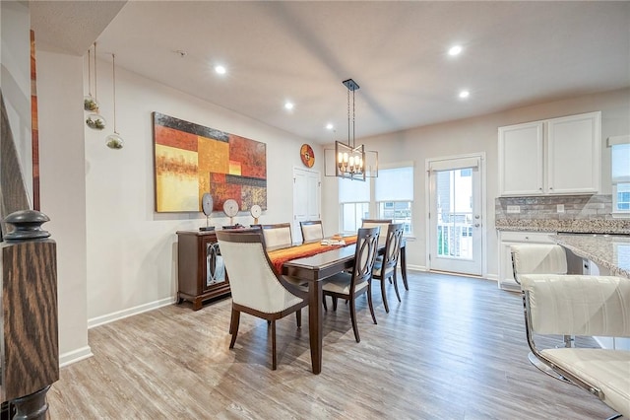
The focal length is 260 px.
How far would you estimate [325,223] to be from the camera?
6371mm

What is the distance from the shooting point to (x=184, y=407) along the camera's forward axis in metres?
1.60

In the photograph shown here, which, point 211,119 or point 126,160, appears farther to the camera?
point 211,119

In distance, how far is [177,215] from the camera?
11.3 ft

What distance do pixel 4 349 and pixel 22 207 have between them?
57cm

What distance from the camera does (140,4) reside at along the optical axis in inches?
79.4

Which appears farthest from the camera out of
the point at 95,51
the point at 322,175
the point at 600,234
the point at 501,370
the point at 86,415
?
the point at 322,175

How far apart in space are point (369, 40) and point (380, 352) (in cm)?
273

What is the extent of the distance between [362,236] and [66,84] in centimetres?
271

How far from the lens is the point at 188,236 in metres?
3.27

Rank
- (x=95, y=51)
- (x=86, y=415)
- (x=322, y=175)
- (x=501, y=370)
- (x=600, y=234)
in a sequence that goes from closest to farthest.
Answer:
(x=86, y=415) < (x=501, y=370) < (x=95, y=51) < (x=600, y=234) < (x=322, y=175)

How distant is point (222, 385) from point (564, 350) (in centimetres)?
193

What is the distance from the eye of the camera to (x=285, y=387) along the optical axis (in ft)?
5.83

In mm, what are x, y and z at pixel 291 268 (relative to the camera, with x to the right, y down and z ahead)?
(-182, 460, 2080)

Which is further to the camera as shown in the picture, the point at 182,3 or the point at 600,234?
the point at 600,234

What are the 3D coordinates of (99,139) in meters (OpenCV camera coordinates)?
(-2.26, -0.74, 2.78)

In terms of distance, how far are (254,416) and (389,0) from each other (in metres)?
2.92

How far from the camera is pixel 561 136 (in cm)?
360

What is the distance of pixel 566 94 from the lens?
143 inches

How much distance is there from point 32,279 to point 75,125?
2200mm

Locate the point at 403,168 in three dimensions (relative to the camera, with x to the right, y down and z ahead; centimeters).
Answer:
(176, -84, 530)

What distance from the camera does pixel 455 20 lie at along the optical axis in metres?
2.17

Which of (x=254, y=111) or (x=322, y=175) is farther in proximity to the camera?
(x=322, y=175)
